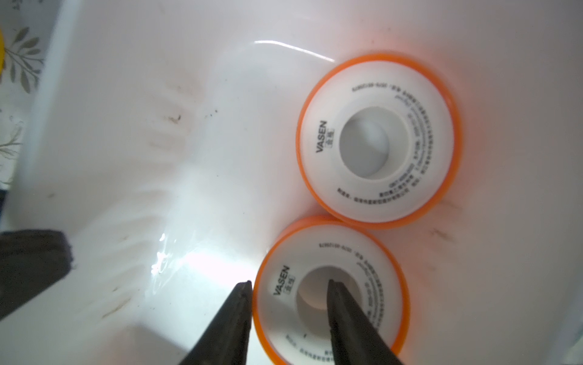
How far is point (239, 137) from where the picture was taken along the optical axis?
0.121 metres

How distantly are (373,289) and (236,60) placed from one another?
0.129 metres

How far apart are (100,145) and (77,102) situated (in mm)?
17

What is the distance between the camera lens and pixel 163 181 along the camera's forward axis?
0.117 m

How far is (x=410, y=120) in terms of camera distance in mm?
92

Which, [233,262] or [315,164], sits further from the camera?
[233,262]

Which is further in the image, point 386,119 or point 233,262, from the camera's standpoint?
point 233,262

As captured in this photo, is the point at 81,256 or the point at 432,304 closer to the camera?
the point at 81,256

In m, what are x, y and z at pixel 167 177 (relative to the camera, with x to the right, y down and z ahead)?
(-0.070, -0.001, 0.118)

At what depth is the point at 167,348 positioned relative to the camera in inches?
5.23

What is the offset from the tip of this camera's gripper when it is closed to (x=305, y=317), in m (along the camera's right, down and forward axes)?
(0.007, 0.009, -0.001)

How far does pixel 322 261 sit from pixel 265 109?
82 mm

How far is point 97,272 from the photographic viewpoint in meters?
0.097

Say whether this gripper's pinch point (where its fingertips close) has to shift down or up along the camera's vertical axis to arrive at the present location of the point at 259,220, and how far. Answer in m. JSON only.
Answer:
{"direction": "up", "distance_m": 0.027}

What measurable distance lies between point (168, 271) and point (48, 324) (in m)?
0.052

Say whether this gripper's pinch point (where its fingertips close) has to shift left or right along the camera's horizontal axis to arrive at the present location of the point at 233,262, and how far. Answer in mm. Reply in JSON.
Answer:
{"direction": "left", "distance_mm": 35}

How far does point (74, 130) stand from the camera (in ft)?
0.230

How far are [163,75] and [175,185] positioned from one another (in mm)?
57

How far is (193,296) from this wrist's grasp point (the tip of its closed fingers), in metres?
0.074

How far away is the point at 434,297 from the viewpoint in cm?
12.0

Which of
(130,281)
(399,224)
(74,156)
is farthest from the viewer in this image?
(130,281)

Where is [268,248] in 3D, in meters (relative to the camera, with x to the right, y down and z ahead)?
(-0.012, 0.040, 0.125)

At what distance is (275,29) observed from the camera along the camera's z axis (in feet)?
0.370

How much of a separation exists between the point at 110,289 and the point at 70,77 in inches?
3.83

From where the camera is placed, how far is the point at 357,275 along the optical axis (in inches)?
3.55

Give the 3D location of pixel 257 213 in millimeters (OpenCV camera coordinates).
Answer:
(-19, 20, 124)

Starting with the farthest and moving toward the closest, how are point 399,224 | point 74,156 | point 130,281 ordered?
point 130,281, point 399,224, point 74,156
